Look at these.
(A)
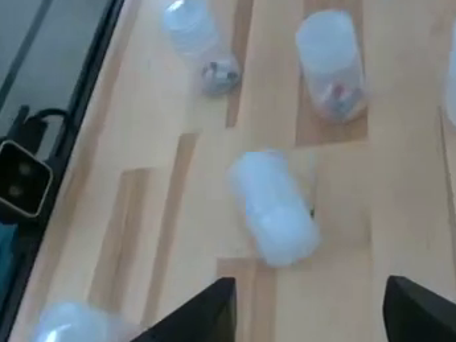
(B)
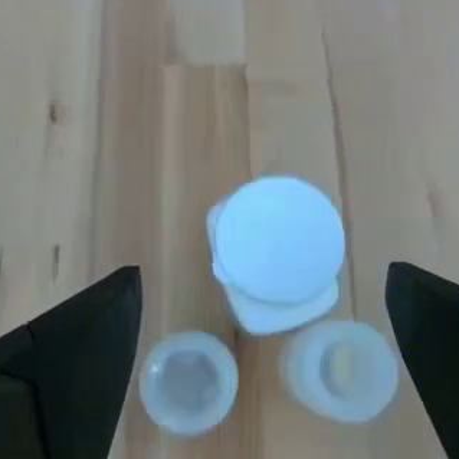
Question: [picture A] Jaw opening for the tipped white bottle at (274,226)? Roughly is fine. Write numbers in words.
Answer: Three centimetres

